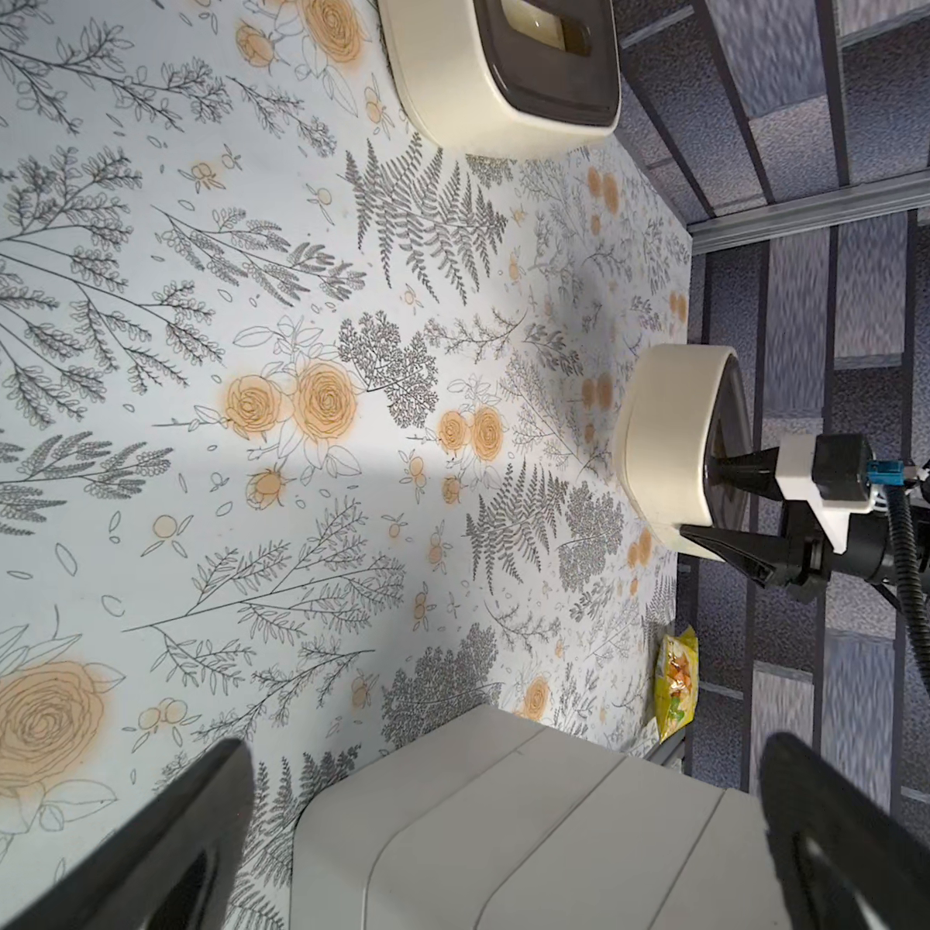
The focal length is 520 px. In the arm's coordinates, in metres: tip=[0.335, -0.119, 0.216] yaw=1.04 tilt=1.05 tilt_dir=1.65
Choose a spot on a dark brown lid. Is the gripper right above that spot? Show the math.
Dark brown lid: at (497, 72)
Going straight down, the gripper lands at: (97, 616)
Gap right in the image ≈ 0.148 m
Gap up in the image ≈ 0.265 m
Image right, in the arm's axes = (cos(yaw), sin(yaw)) = (cos(1.04), sin(1.04)) = (0.506, 0.862)
Image up, in the arm's axes = (-sin(yaw), cos(yaw)) = (-0.862, 0.506)
Move = gap right · image right + gap up · image up = 0.148 · (0.506, 0.862) + 0.265 · (-0.862, 0.506) = (-0.154, 0.262) m
New position = tip + move = (0.335, -0.119) + (-0.154, 0.262) = (0.181, 0.143) m
Distance to move = √((-0.154)² + 0.262²) = 0.304 m
Lined up (within 0.02 m)? 0.304 ≥ 0.02, so no
